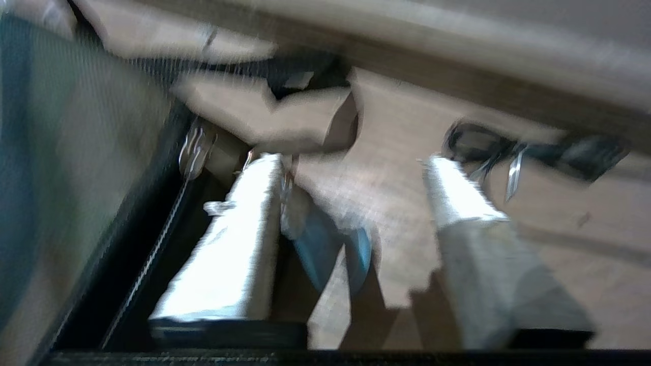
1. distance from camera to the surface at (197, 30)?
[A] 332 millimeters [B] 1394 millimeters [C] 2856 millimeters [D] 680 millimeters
[A]
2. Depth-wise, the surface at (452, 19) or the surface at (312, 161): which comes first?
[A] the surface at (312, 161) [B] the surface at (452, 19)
[B]
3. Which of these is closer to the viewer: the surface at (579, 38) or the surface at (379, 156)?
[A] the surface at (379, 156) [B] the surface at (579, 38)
[B]
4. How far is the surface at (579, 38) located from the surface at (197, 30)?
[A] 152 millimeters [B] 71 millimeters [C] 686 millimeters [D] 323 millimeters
[D]
